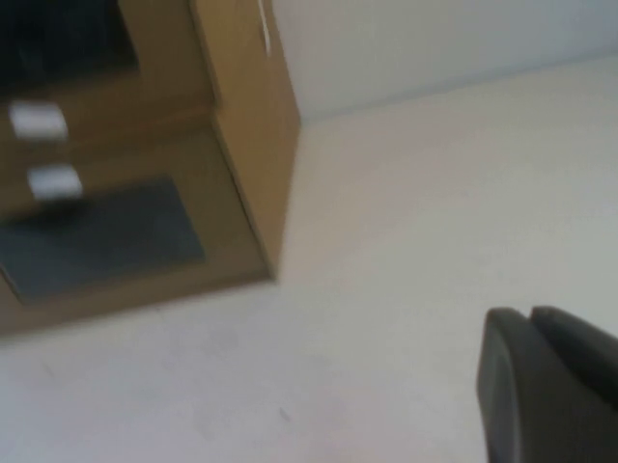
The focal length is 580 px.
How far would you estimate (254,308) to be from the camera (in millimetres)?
451

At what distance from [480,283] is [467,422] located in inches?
4.56

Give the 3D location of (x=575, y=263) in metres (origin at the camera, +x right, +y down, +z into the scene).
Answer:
(0.181, 0.017, 0.390)

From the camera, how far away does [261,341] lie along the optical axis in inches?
16.37

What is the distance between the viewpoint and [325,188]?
1.920ft

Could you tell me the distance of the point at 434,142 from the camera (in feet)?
1.990

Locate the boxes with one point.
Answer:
(241, 116)

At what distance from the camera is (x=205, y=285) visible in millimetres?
467

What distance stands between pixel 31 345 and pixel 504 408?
471mm

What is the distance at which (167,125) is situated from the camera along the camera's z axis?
391 millimetres

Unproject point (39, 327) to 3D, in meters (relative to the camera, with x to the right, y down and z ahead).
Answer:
(-0.220, 0.075, 0.494)

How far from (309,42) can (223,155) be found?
0.364 metres

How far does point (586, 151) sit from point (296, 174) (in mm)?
282

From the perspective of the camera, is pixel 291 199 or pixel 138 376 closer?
pixel 138 376

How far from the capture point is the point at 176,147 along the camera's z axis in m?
0.400

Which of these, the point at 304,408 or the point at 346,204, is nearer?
the point at 304,408

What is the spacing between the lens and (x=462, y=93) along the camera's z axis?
0.703 m
